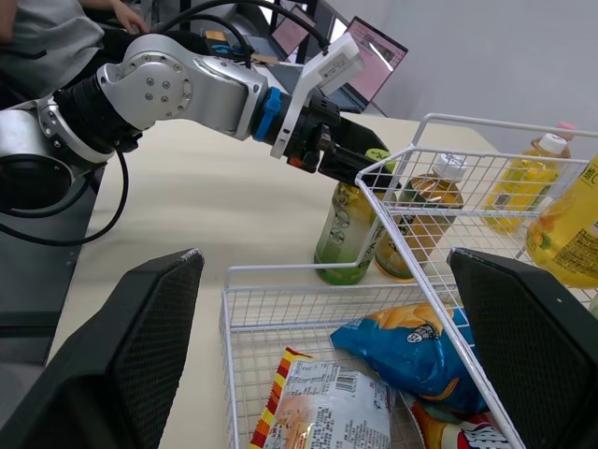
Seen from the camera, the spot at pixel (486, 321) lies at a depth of 8.6 centimetres.
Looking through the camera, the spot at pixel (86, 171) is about 33.1 centimetres away.
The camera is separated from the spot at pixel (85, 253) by 38.1 centimetres.
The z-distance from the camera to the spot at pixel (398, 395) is 31.1 centimetres.
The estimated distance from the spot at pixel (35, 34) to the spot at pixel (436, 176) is 115.0 centimetres.
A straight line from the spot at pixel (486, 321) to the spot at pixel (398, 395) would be 25.9 centimetres long.
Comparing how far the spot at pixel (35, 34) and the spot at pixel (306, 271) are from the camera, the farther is the spot at pixel (35, 34).
